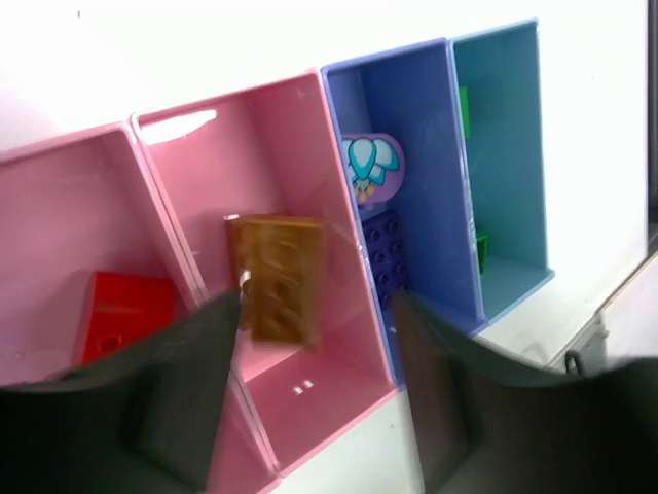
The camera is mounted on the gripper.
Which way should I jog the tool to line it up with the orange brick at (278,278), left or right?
Left.
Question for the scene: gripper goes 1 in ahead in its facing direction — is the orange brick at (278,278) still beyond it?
Yes.
